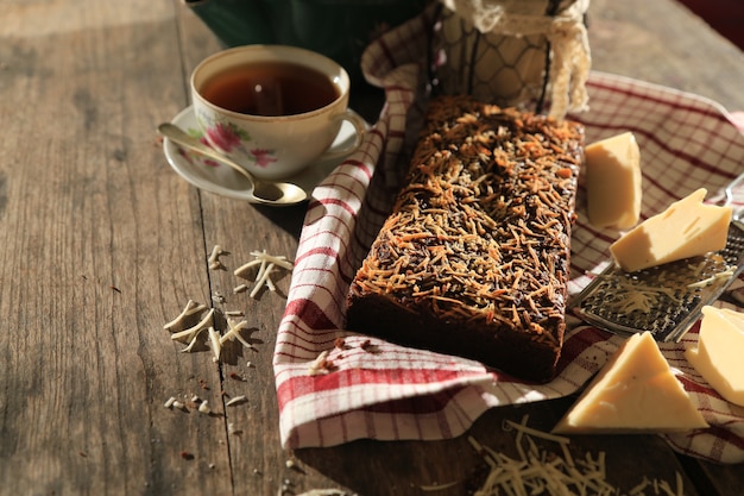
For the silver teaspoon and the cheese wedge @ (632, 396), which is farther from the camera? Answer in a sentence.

That's the silver teaspoon.

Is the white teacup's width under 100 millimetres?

Yes

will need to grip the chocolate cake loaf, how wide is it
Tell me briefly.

Best guess: 102 millimetres.

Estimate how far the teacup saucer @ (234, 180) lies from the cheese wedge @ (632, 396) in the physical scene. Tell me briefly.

Close to 279 millimetres.

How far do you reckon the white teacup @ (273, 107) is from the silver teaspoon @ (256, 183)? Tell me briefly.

About 60 millimetres.

